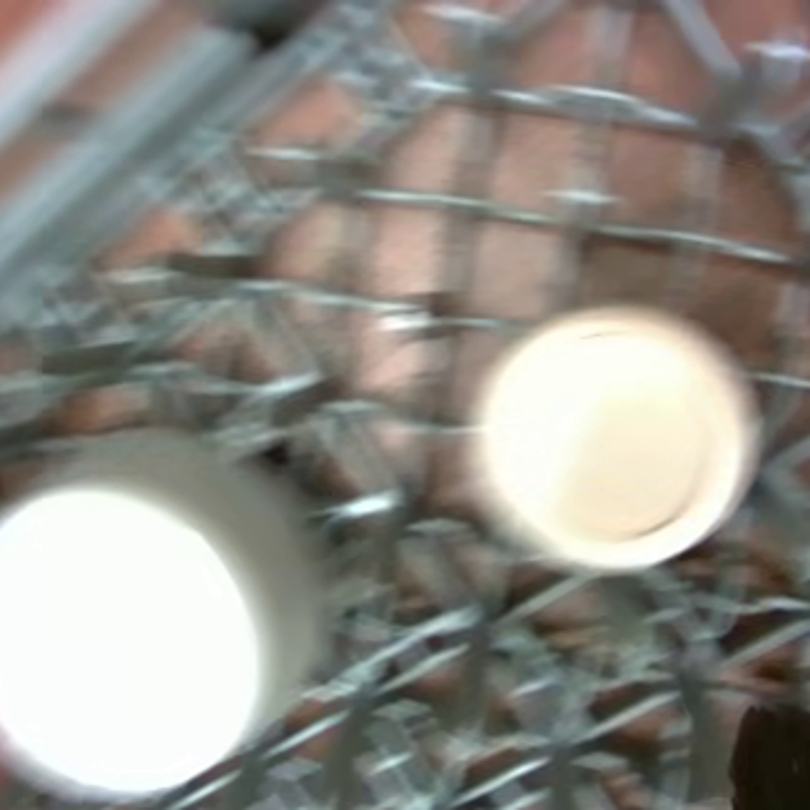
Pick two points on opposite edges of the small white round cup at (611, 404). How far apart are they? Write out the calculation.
True span ~ 5.9 cm
Edge pixels: (606, 307), (622, 569)
Span in the image = sqrt((622 - 606)**2 + (569 - 307)**2) = 262 px
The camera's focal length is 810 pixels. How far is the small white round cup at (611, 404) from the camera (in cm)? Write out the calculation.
Distance from the camera = focal length * true span / span in the image = 810 * 5.9 / 262 = 18.2 cm
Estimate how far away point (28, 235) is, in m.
0.278
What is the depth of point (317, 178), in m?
0.291
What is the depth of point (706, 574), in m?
0.283
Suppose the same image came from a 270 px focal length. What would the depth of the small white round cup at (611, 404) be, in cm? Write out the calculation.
Distance from the camera = focal length * true span / span in the image = 270 * 5.9 / 262 = 6.1 cm
